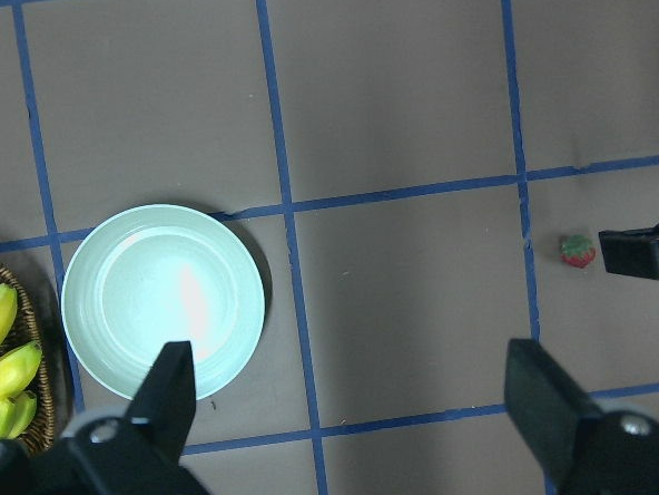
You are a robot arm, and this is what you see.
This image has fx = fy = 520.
**Which way should the end effector shift to line up with the plate at column 160, row 274, left or right?**
Left

**camera to the plate at column 160, row 274 distance pls**
0.518m

